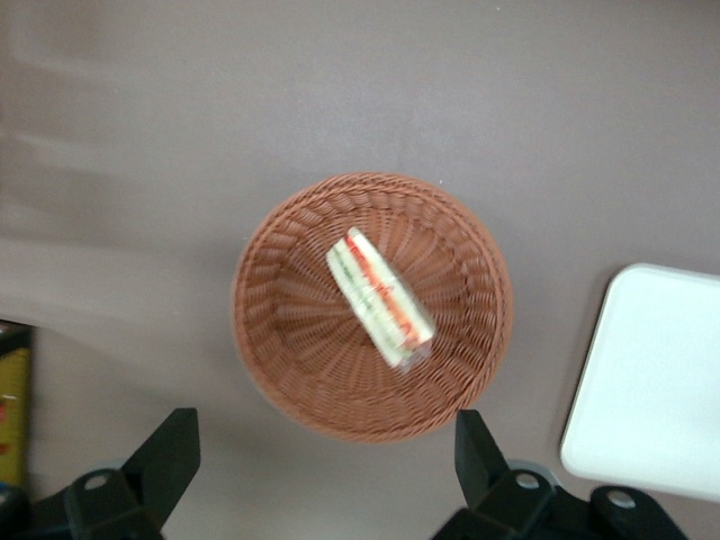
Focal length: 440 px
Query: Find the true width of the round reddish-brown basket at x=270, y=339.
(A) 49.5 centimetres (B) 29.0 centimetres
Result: (B)
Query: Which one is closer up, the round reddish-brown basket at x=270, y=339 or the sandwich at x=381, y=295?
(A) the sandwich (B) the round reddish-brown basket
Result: (A)
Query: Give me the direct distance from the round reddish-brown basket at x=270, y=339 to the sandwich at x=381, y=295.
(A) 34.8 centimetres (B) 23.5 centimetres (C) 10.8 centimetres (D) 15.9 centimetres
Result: (D)
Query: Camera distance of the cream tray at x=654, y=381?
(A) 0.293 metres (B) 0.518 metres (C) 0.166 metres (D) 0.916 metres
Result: (B)
